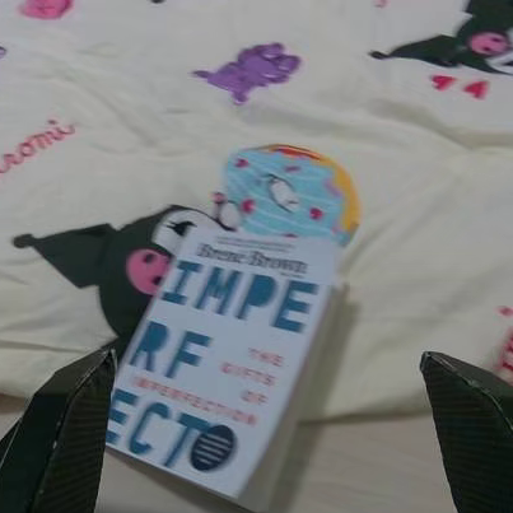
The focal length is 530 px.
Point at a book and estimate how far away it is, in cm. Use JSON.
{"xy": [211, 368], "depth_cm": 38.3}
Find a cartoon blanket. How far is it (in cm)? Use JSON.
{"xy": [449, 139], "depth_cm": 48.8}
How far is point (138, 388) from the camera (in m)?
0.40
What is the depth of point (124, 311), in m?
0.43
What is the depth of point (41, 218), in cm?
46.6
